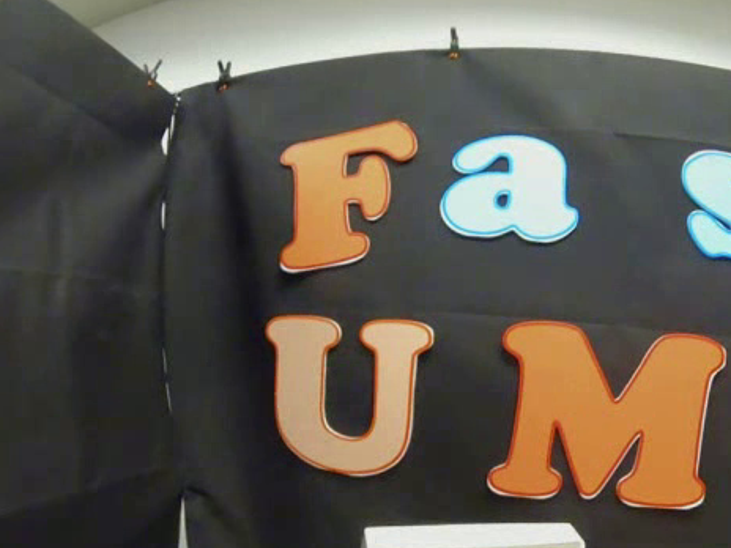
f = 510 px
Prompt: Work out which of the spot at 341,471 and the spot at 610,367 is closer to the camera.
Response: The spot at 610,367.

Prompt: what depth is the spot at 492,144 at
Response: Around 35.3 inches.

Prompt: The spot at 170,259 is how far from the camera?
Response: Around 42.6 inches.

